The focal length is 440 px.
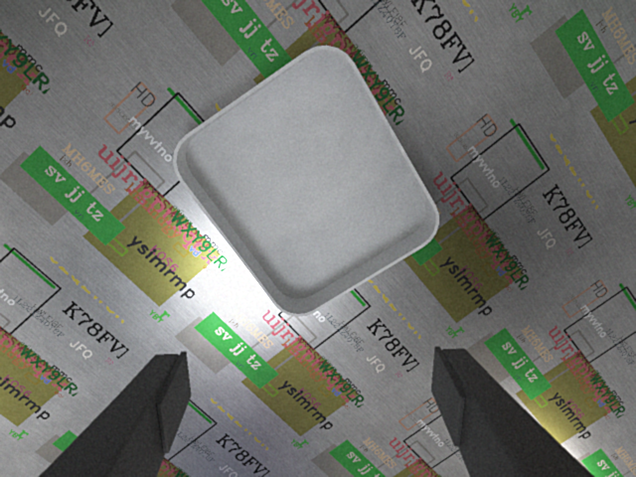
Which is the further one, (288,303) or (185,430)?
(185,430)

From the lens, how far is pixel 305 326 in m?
0.364

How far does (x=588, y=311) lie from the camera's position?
0.373 metres

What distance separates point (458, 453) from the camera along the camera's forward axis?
16.25 inches

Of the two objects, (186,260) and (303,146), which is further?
(186,260)

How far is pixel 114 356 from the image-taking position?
14.31 inches

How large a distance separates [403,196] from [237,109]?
136 millimetres

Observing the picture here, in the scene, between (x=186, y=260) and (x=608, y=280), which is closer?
(x=186, y=260)

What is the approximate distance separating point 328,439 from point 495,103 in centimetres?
31.5

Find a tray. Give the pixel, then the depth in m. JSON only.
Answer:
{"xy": [308, 183], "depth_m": 0.324}

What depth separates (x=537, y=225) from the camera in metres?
0.347

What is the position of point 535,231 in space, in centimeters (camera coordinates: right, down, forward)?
(17.2, -0.6, 34.8)

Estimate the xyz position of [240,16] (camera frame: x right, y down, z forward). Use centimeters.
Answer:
(-5.1, -14.7, 29.1)

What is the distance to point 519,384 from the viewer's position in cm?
39.2

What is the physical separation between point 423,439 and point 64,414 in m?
0.319

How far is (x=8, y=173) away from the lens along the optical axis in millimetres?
314

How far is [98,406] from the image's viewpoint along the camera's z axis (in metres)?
0.378

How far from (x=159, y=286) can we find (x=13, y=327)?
0.402ft
